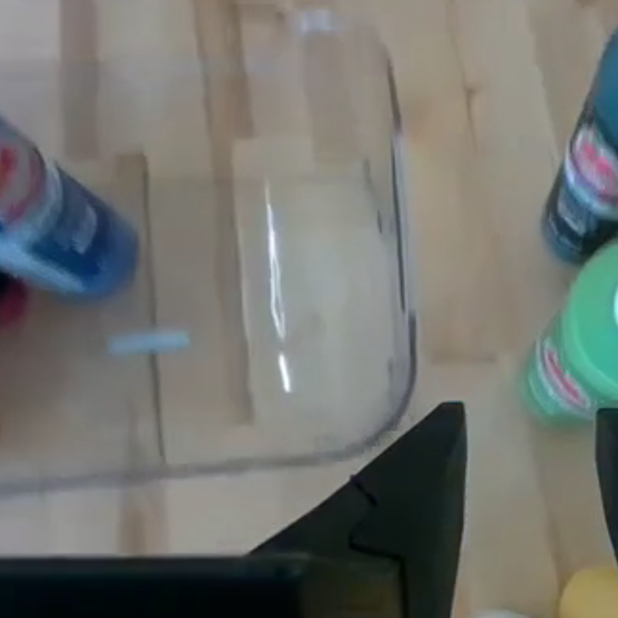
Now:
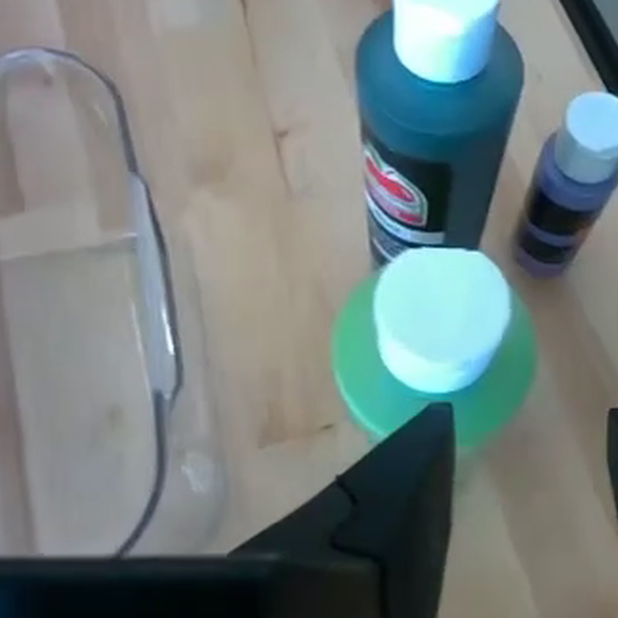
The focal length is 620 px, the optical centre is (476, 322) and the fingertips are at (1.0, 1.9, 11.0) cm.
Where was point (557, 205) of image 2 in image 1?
out of view
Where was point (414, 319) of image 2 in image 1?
out of view
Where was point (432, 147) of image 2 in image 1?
out of view
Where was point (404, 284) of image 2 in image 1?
out of view
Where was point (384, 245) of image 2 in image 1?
[570, 211]
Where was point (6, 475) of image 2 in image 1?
[232, 359]
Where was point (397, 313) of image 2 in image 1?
out of view
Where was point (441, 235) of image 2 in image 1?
out of view
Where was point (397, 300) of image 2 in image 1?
out of view
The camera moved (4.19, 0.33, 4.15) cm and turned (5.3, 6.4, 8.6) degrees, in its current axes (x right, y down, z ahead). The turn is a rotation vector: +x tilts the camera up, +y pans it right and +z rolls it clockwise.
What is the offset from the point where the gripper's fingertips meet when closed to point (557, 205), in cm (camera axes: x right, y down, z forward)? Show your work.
Same point in image 1: out of view, so can't triangulate
Estimated depth ≈ 25.1 cm
Right of the camera = (x − centre x) × depth ÷ focal length = (557 − 476) × 25.1 ÷ 620 = 3.3 cm
Down from the camera = (y − centre y) × depth ÷ focal length = (205 − 322) × 25.1 ÷ 620 = -4.7 cm
From the fingertips = (right, down, depth) − fingertips = (3.3, -4.7, 25.1) − (1.0, 1.9, 11.0) = (2.3, -6.6, 14.1) cm
Between the fingers? no
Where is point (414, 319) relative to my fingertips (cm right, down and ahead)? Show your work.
Same point in image 1: out of view, so can't triangulate
Estimated depth ≈ 12.0 cm
Right of the camera = (x − centre x) × depth ÷ focal length = (414 − 476) × 12.0 ÷ 620 = -1.2 cm
Down from the camera = (y − centre y) × depth ÷ focal length = (319 − 322) × 12.0 ÷ 620 = -0.1 cm
From the fingertips = (right, down, depth) − fingertips = (-1.2, -0.1, 12.0) − (1.0, 1.9, 11.0) = (-2.2, -2.0, 1.0) cm
Between the fingers? no
